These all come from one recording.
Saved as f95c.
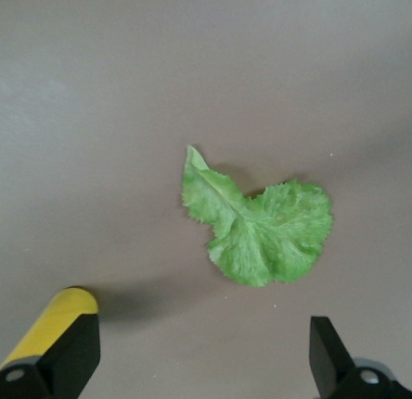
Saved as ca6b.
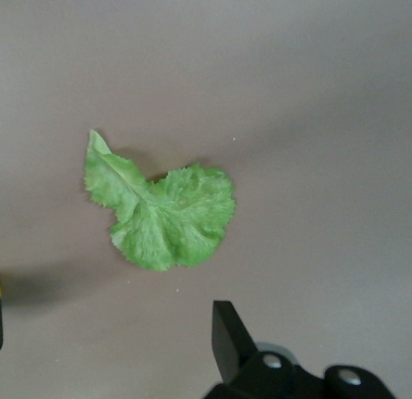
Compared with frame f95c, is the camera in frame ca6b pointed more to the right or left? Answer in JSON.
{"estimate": "right"}
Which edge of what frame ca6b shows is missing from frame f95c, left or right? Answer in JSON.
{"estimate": "right"}
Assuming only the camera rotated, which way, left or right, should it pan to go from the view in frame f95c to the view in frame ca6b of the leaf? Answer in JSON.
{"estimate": "right"}
